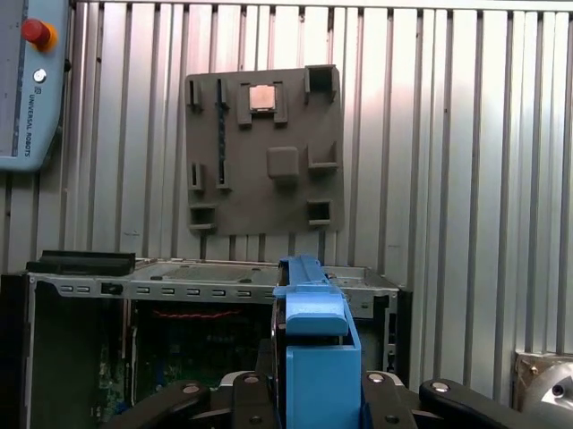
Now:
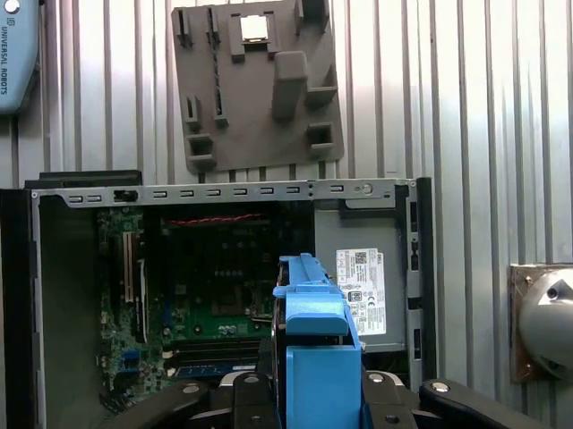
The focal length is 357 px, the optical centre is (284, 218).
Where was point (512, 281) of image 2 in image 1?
[516, 369]
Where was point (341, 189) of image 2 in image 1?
hidden
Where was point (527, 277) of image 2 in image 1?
[533, 367]
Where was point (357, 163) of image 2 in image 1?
[358, 235]
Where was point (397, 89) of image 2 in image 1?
[406, 161]
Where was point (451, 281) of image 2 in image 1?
[449, 363]
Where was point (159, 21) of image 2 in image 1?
[173, 85]
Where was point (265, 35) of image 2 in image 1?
[272, 105]
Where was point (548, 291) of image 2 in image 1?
[554, 388]
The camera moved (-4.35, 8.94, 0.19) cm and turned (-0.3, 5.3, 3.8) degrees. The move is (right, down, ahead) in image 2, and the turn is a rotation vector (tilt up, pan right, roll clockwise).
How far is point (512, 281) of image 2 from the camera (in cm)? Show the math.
In image 1: (516, 369)
Lens distortion: small
Corrected for the turn = (516, 369) rotated by (0.3, -5.3, -3.8) degrees = (480, 345)
Shift in y = 345 - 281 = 64 px
Pixels from centre = 345 - 218 = 127 px
Depth = (focal length × move down - pixels from centre × move ahead) / shift = (357 × 8.94 - 127 × 0.19) / 64 = (3191.58 - 24.13) / 64 = 3167.45 / 64 = 49.5 cm
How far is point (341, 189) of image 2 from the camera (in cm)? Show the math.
In image 1: hidden, so can't triangulate
Depth by eye ≈ 30.4 cm
